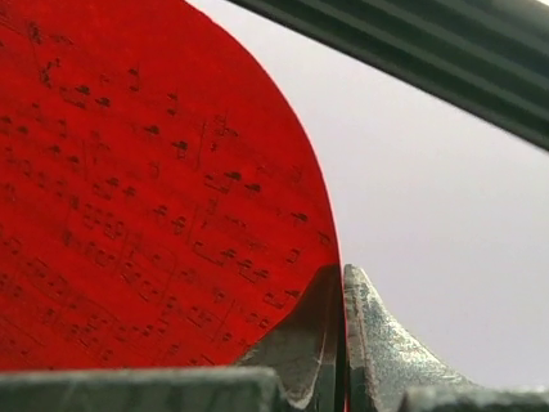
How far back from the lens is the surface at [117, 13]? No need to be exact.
16 cm.
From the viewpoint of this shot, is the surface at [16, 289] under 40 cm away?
Yes.
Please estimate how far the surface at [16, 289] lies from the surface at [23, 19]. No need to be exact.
9 cm.
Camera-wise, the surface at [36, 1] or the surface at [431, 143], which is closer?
The surface at [36, 1].
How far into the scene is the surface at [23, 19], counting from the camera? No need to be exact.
16 cm.
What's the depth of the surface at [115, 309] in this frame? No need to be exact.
19 cm.
